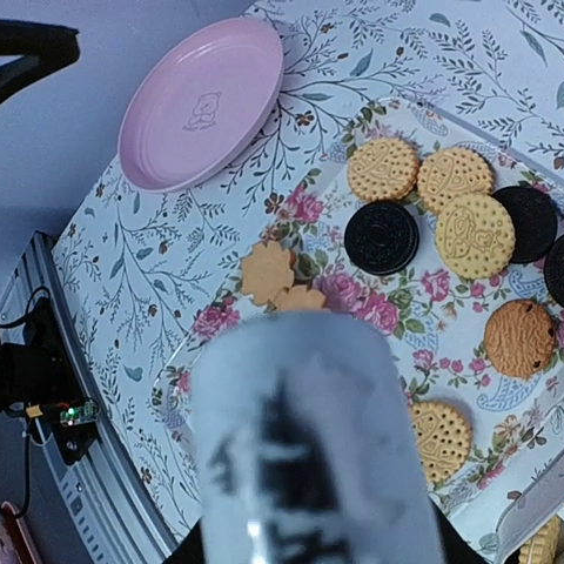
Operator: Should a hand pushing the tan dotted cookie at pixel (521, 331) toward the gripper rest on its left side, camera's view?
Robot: no
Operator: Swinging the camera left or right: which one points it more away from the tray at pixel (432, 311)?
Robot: left
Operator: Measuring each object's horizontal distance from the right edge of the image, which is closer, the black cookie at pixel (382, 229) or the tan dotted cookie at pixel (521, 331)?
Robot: the tan dotted cookie
